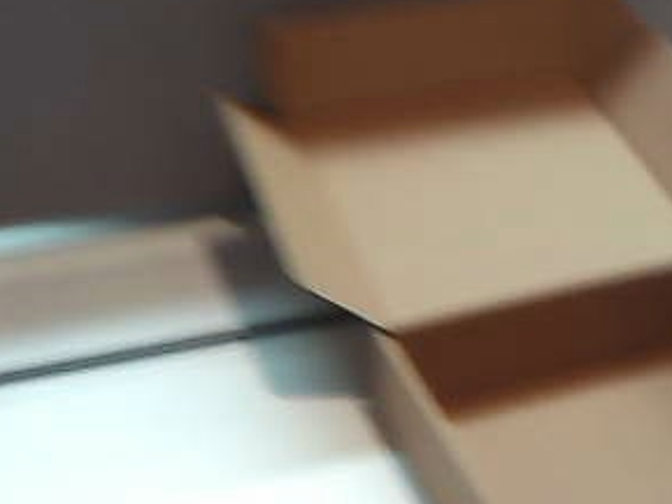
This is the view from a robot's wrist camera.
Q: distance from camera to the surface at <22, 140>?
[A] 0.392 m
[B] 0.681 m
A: [B] 0.681 m
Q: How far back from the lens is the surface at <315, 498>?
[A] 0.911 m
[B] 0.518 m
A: [B] 0.518 m
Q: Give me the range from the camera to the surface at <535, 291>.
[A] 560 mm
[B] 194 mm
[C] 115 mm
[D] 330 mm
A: [A] 560 mm
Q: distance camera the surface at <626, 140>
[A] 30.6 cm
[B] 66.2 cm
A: [B] 66.2 cm
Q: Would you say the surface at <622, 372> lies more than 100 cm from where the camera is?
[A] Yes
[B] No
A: [B] No
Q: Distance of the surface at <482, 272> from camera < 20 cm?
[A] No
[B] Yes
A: [A] No
